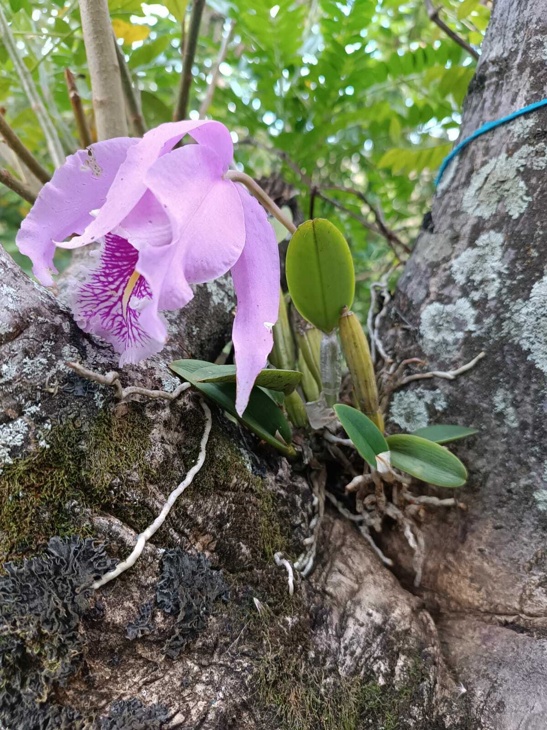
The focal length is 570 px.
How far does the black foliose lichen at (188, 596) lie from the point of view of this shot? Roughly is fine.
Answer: The camera is separated from the black foliose lichen at (188, 596) by 26 cm.
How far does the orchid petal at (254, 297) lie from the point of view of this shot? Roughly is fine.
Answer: The camera is separated from the orchid petal at (254, 297) by 28 cm.
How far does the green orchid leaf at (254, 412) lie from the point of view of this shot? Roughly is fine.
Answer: The camera is separated from the green orchid leaf at (254, 412) by 32 cm.
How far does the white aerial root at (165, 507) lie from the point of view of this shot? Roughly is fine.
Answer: The camera is separated from the white aerial root at (165, 507) by 27 cm.
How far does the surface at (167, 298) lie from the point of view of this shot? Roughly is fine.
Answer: The camera is separated from the surface at (167, 298) by 24 cm.
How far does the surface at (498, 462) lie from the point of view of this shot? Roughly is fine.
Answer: The camera is separated from the surface at (498, 462) by 34 cm.
